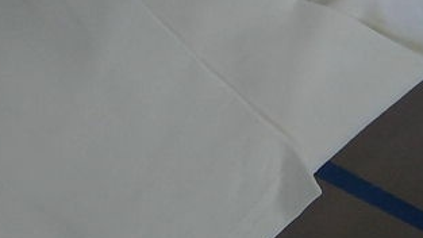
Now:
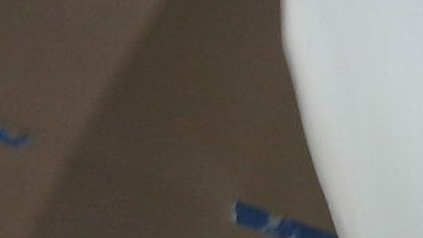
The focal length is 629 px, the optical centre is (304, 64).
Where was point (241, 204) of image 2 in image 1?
out of view
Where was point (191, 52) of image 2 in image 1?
out of view
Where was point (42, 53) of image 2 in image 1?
out of view
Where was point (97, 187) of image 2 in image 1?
out of view
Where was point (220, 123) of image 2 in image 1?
out of view
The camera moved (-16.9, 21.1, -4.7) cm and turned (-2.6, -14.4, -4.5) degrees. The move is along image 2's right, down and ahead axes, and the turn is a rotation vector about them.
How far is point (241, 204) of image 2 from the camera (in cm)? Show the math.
Same point in image 1: out of view, so can't triangulate
Estimated depth: about 30.2 cm
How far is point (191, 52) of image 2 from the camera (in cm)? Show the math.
Same point in image 1: out of view, so can't triangulate
Estimated depth: about 28.9 cm
